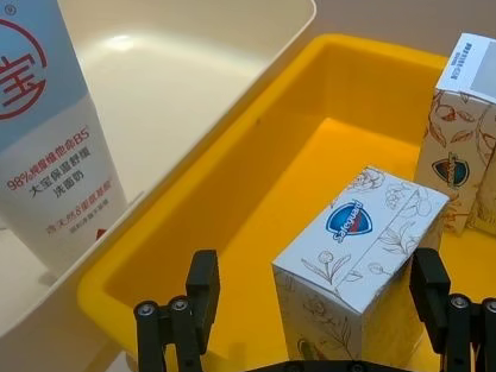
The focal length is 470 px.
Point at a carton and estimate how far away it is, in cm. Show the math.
Location: (341, 277)
Opposite edges: (281, 253), (408, 277)
Apparent span = sqrt((408 - 281)**2 + (277 - 253)**2) = 129 px
Physical span ~ 4.4 cm
Distance from the camera = focal length * physical span / apparent span = 470 * 4.4 / 129 = 16.0 cm
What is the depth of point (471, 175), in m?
0.25
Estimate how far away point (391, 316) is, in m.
0.17
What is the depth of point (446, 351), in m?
0.13
